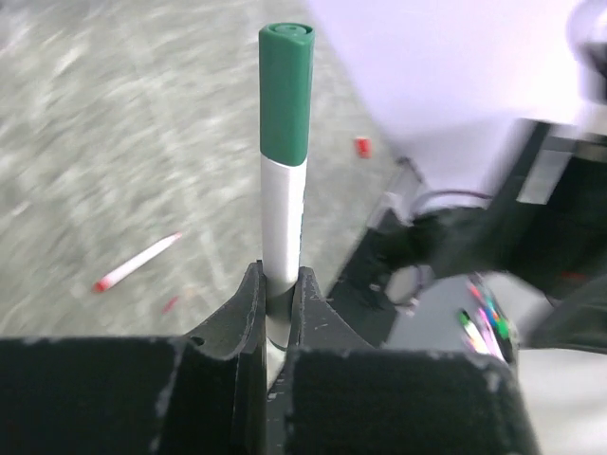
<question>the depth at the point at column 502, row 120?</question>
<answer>around 67.6 cm</answer>
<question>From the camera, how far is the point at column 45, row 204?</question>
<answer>around 27.4 cm</answer>
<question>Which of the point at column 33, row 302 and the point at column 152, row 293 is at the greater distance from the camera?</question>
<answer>the point at column 152, row 293</answer>
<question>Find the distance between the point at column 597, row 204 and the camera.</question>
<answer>around 21.0 cm</answer>
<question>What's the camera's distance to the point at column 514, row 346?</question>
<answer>around 86.8 cm</answer>
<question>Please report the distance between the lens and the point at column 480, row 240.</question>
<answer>around 22.2 cm</answer>
